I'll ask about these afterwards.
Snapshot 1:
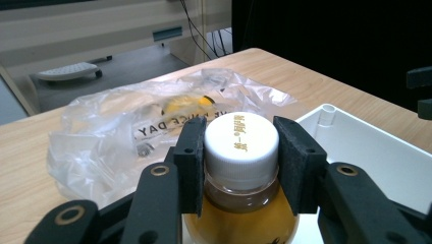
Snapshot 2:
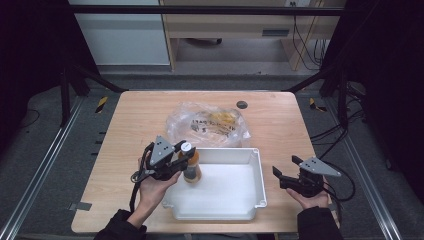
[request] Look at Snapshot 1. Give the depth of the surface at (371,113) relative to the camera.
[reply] 42.0 centimeters
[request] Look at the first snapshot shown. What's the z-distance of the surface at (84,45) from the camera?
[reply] 123.1 centimeters
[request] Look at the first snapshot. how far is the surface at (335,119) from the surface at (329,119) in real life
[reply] 0.8 centimeters
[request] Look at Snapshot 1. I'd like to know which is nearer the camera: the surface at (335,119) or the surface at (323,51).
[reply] the surface at (335,119)
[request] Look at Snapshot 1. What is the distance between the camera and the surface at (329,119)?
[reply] 29.6 centimeters
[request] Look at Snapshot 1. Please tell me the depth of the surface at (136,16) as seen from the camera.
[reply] 131.4 centimeters
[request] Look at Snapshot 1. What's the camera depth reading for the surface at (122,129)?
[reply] 27.8 centimeters
